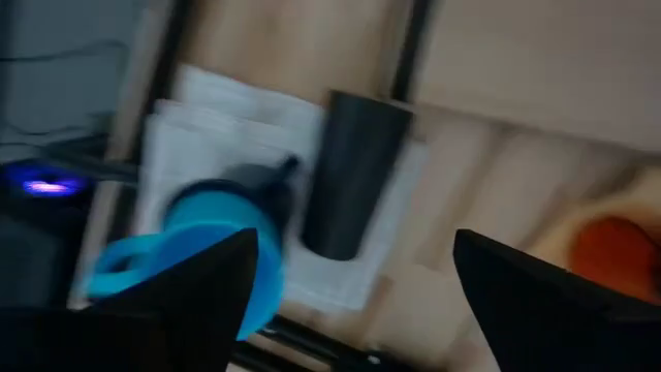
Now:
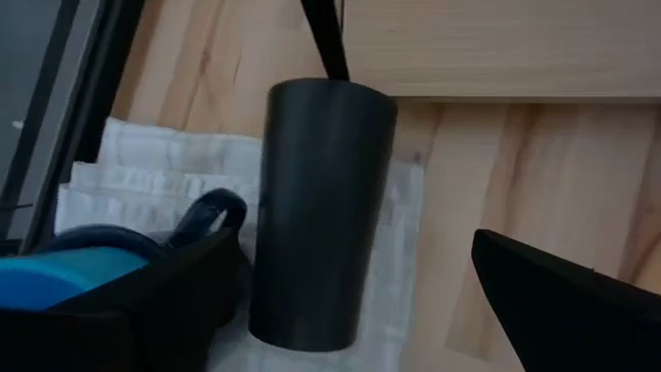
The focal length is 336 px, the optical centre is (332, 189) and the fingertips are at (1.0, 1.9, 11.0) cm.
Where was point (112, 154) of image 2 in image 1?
[195, 97]
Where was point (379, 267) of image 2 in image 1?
[380, 209]
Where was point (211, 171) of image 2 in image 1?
[270, 121]
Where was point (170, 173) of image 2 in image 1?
[243, 120]
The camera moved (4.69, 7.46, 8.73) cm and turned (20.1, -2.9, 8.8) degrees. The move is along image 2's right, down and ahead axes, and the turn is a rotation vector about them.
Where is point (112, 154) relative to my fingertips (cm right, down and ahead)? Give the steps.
Same point in image 1: (195, 97)
Lens distortion: small
Corrected for the turn = (195, 97) rotated by (-20.1, 2.9, -8.8) degrees = (214, 237)
Shift in x = 214 − 112 = 102 px
Pixels from centre = 214 − 332 = -118 px
Depth = (focal length × move right − pixels from centre × move ahead) / shift = (336 × 4.69 − (-118) × 8.73) / 102 = (1575.84 − (-1030.14)) / 102 = 2605.98 / 102 = 25.5 cm
Right of the camera ≈ -16.9 cm
Down from the camera ≈ -2.7 cm
Offset = (right, down, depth) − fingertips = (-16.9, -2.7, 25.5) − (1.0, 1.9, 11.0) = (-17.9, -4.6, 14.5) cm
Would the fingertips close on that exact spot? no
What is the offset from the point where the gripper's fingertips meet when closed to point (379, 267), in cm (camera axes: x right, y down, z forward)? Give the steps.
Same point in image 1: (380, 209)
Lens distortion: small
Corrected for the turn = (380, 209) rotated by (-20.1, 2.9, -8.8) degrees = (415, 325)
Shift in y = 325 − 267 = 58 px
Pixels from centre = 325 − 189 = 136 px
Depth = (focal length × move down − pixels from centre × move ahead) / shift = (336 × 7.46 − 136 × 8.73) / 58 = (2506.56 − 1187.28) / 58 = 1319.28 / 58 = 22.7 cm
Right of the camera = (x − centre x) × depth / focal length = (379 − 332) × 22.7 / 336 = 3.2 cm
Down from the camera = (y − centre y) × depth / focal length = (267 − 189) × 22.7 / 336 = 5.3 cm
Offset = (right, down, depth) − fingertips = (3.2, 5.3, 22.7) − (1.0, 1.9, 11.0) = (2.2, 3.4, 11.7) cm
Would the fingertips close on that exact spot? no
